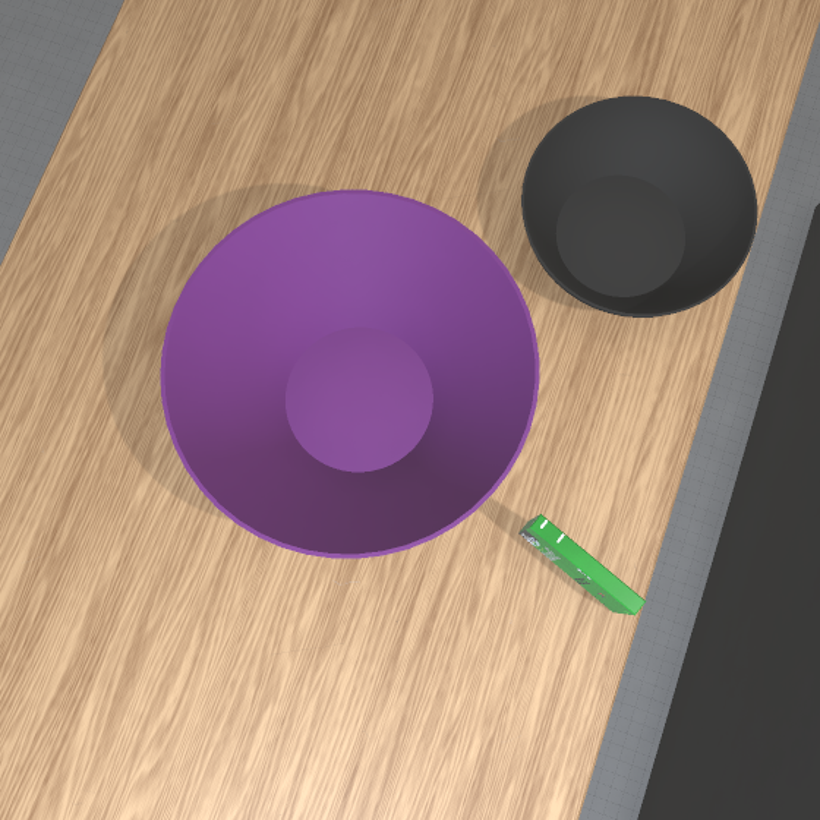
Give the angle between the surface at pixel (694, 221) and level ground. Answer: 54 degrees
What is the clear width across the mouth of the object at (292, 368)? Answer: 23.8 cm
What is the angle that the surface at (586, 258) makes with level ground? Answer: 0 degrees
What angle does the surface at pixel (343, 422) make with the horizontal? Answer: 0 degrees
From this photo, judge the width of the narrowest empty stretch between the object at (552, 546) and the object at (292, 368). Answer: 4.8 cm
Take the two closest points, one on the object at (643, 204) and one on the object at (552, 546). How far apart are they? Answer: 15.1 cm
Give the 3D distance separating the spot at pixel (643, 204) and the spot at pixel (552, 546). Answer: 29.1 cm
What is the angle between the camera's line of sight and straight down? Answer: 11 degrees
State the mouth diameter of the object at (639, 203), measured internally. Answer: 16.5 cm
